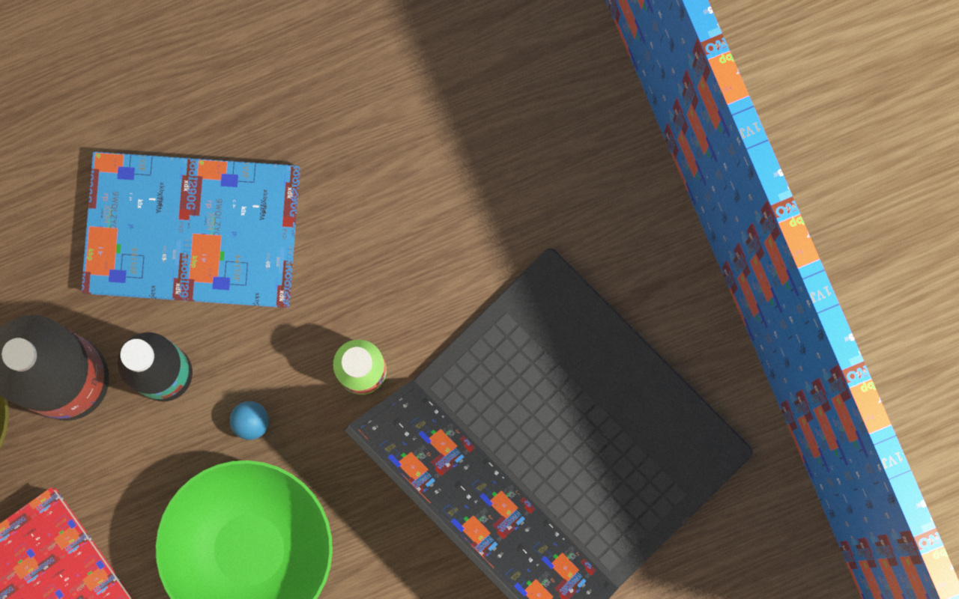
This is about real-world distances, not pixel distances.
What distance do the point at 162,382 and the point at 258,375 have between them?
0.17 meters

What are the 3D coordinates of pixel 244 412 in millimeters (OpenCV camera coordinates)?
(-240, 115, 3028)

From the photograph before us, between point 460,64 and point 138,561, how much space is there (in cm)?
61.4

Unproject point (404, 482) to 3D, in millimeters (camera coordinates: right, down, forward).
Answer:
(-73, 178, 2882)

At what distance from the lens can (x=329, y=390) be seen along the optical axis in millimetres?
3068

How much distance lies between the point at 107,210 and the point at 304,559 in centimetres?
41.5

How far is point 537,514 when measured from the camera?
3027mm

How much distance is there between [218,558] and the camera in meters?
3.05

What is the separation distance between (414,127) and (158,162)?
0.880 ft

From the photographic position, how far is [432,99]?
3097 millimetres

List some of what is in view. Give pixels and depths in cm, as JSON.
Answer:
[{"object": "bottle", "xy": [154, 367], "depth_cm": 288.3}]

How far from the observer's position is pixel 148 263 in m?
3.06

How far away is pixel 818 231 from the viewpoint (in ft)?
13.17

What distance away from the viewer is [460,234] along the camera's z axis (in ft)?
10.12

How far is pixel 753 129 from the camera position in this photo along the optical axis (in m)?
2.54
